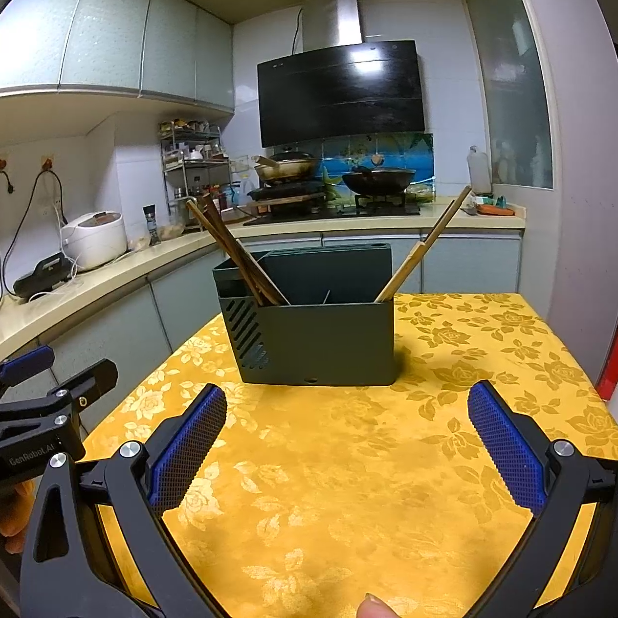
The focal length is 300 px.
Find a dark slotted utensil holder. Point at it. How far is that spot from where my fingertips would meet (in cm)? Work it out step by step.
Where the fingertips would meet: pixel (349, 386), depth ≈ 12.9 cm
Dark slotted utensil holder: pixel (331, 336), depth ≈ 34.6 cm
Forward = object depth - fingertip depth = 34.6 - 12.9 = 21.7 cm
Right of the fingertips ≈ -1.8 cm
Down from the fingertips ≈ 0.1 cm
Total distance = sqrt(forward^2 + right^2 + down^2) = sqrt(21.7^2 + (-1.8)^2 + 0.1^2) = 21.8 cm
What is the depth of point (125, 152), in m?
0.950
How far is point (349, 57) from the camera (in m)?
1.132
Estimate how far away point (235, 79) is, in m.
1.368
